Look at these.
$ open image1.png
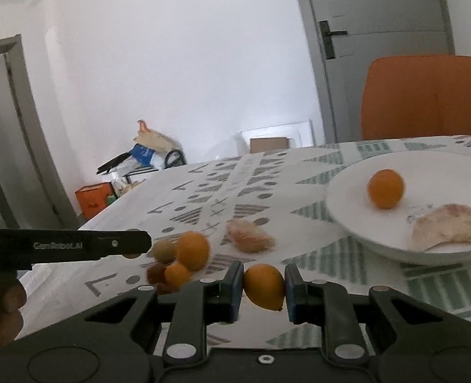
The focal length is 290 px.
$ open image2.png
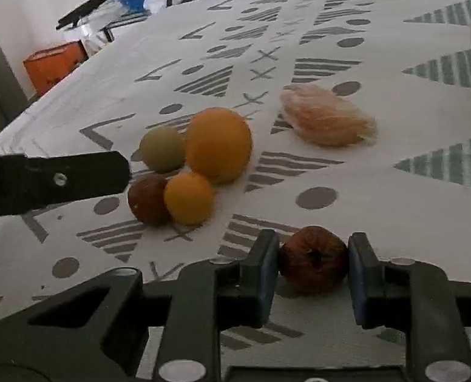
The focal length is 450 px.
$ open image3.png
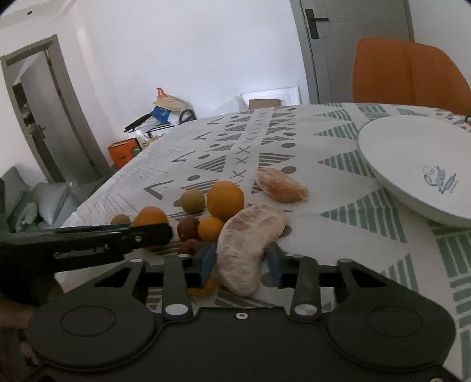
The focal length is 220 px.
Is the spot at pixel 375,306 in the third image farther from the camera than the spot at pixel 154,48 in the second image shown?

No

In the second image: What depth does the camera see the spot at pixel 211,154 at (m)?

0.220 m

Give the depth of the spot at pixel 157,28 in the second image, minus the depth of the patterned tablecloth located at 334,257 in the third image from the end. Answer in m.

0.284 m

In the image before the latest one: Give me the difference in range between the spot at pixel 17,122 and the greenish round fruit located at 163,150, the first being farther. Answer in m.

0.175 m

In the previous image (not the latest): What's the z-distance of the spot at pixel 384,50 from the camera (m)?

0.276 m

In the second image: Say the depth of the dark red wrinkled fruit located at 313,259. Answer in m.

0.130 m

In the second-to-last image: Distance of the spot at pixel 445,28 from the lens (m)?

0.277 m

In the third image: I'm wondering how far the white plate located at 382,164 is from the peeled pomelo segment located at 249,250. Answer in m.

0.169 m

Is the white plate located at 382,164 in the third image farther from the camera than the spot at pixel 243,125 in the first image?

No

